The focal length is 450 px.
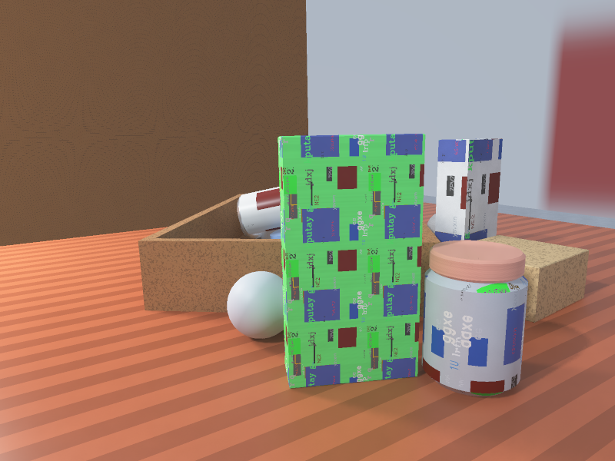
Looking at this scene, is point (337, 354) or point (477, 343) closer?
point (477, 343)

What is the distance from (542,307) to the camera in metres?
0.422

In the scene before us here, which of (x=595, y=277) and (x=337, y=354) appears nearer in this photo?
(x=337, y=354)

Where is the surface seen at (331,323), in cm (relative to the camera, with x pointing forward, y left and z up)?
(30.9, -1.7, -6.5)

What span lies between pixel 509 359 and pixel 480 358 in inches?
0.79

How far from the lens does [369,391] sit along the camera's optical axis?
30.9 cm

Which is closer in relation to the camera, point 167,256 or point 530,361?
point 530,361

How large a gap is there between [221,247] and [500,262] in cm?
26.5

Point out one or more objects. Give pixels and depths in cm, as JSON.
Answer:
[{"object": "bulb", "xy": [257, 305], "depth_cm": 36.7}, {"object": "box", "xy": [350, 256], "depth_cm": 30.1}, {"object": "jar", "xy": [474, 316], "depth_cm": 28.5}]

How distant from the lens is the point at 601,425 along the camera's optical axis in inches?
10.57

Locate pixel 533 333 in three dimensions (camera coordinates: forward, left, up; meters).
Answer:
(0.395, -0.200, -0.092)

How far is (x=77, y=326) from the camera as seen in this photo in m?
0.429

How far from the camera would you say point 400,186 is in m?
0.296

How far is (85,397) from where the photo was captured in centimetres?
30.8

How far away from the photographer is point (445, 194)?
1.780 ft

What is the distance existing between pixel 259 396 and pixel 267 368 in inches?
1.49

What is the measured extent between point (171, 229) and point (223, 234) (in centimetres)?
19.4

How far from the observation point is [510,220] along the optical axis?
936 mm
